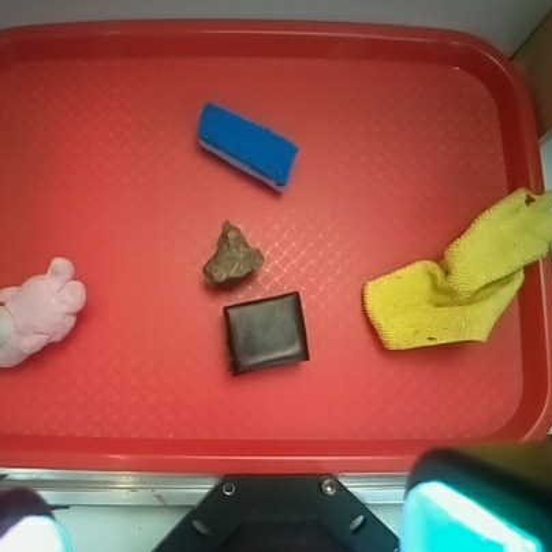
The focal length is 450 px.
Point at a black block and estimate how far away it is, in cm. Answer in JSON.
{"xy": [265, 331], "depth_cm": 28.8}
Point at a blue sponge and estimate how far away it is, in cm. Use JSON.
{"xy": [247, 144], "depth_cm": 30.8}
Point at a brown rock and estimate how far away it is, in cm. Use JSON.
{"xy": [232, 256], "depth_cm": 29.5}
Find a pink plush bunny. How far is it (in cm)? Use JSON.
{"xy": [17, 321], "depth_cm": 28.0}
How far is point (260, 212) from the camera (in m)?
0.316
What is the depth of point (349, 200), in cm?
31.8
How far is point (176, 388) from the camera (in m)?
0.303
